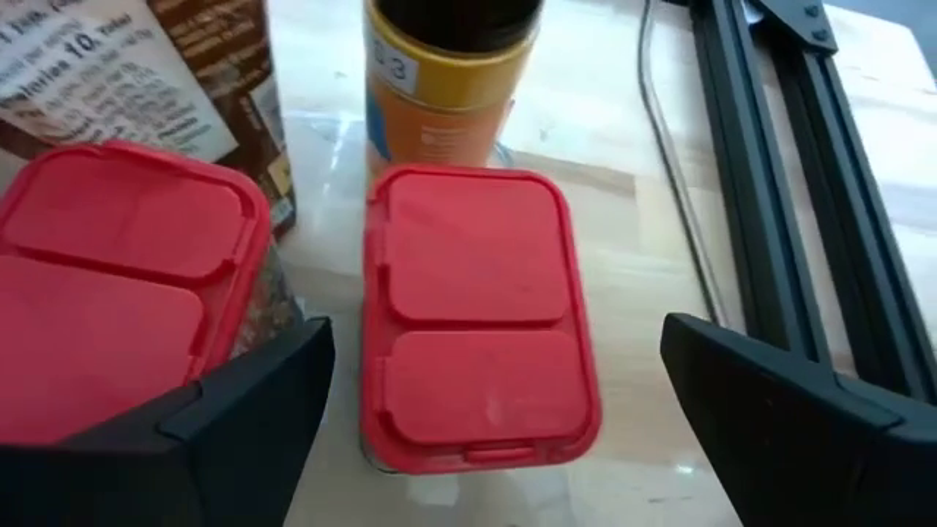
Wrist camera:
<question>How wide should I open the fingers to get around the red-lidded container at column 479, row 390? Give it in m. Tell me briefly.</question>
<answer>About 0.045 m across.</answer>
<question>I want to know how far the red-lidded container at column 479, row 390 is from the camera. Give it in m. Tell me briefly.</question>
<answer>Depth: 0.089 m.</answer>
